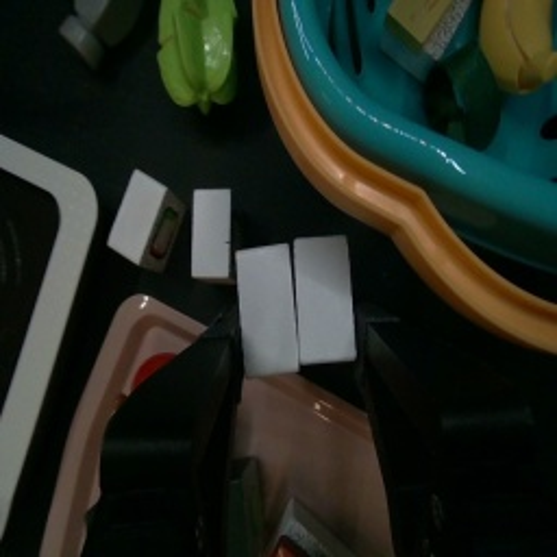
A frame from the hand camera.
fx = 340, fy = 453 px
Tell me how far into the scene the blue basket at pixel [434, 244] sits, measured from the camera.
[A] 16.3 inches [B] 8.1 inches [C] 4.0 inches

[C] 4.0 inches

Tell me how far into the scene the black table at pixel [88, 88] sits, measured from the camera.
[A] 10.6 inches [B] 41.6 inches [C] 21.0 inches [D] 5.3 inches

[A] 10.6 inches

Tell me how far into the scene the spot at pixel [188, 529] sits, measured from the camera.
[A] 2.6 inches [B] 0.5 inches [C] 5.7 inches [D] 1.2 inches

[A] 2.6 inches

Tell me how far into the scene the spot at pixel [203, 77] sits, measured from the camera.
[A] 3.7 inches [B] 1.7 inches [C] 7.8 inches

[C] 7.8 inches

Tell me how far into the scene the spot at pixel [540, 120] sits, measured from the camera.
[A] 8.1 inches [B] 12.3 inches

[A] 8.1 inches

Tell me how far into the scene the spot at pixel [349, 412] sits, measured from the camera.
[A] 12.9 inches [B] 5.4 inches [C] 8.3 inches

[C] 8.3 inches

